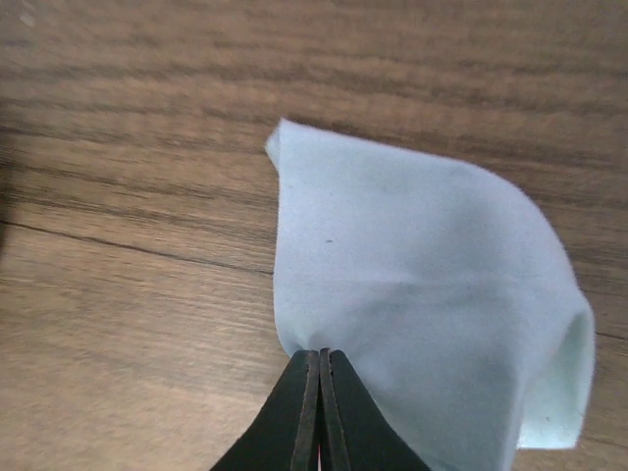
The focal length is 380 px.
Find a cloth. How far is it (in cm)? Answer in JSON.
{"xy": [419, 267], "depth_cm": 10.8}
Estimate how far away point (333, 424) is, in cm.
6.3
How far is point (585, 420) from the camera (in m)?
0.11
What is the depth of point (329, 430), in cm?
6.2
